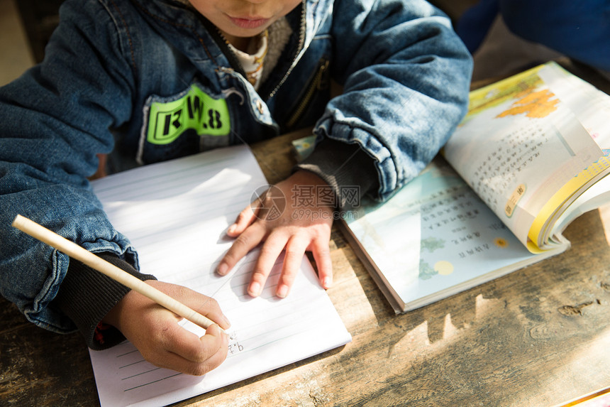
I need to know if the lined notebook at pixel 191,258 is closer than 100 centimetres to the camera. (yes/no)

yes

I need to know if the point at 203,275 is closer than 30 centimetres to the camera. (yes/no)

no

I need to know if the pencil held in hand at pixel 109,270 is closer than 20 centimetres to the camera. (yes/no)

no

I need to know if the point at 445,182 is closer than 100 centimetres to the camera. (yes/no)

yes

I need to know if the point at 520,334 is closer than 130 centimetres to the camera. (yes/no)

yes

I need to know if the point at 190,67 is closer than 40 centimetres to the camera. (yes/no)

no

